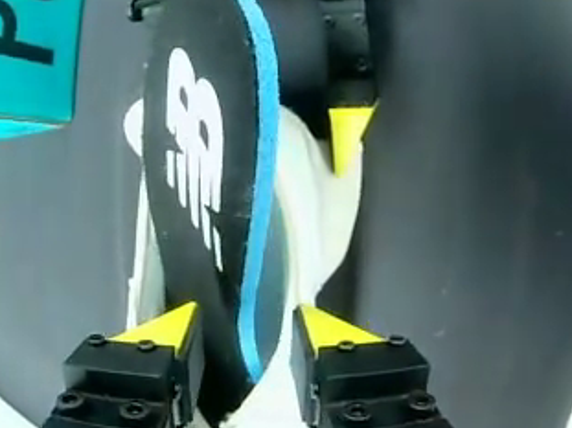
How far away from the viewer does the surface at [462, 357] sit?
A. 17 inches
B. 5 inches
C. 8 inches
D. 12 inches
C
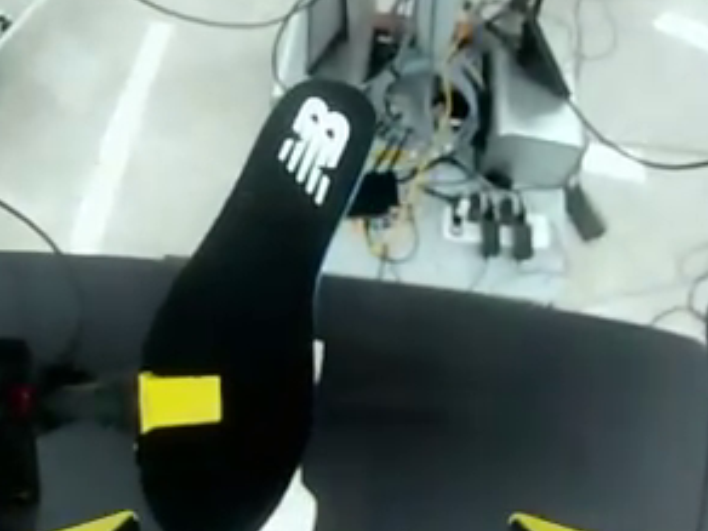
How far away from the viewer does the surface at [156, 73] sit?
A. 66 inches
B. 98 inches
C. 147 inches
D. 44 inches
A
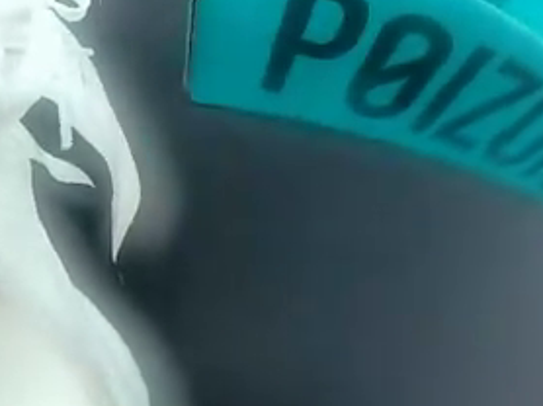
How far away from the viewer does the teal box @ [417, 51] sit?
A. 4 inches
B. 9 inches
C. 1 inch
D. 2 inches
B
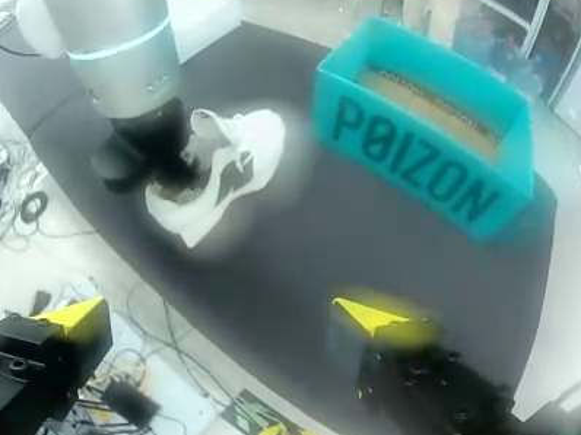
How far away from the viewer does the shoebox @ [424, 139] sit?
A. 17 inches
B. 27 inches
A
